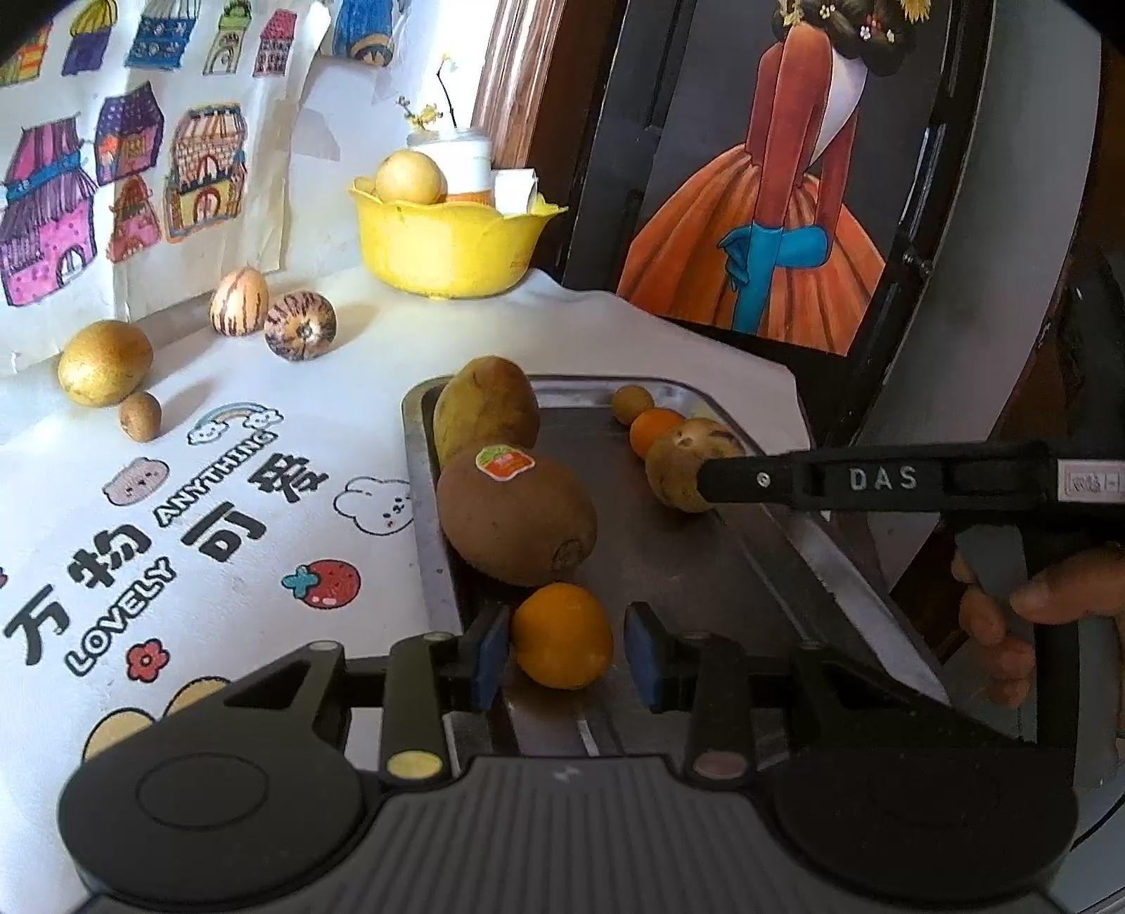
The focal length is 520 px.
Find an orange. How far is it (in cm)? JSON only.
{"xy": [658, 420], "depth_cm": 28.5}
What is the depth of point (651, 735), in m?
0.160
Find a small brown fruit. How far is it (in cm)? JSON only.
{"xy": [138, 414], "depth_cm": 20.3}
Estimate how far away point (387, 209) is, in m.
0.369
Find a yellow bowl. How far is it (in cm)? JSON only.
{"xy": [458, 249], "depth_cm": 40.3}
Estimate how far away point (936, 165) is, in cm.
76.7
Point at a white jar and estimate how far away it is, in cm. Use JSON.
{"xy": [463, 153], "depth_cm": 38.0}
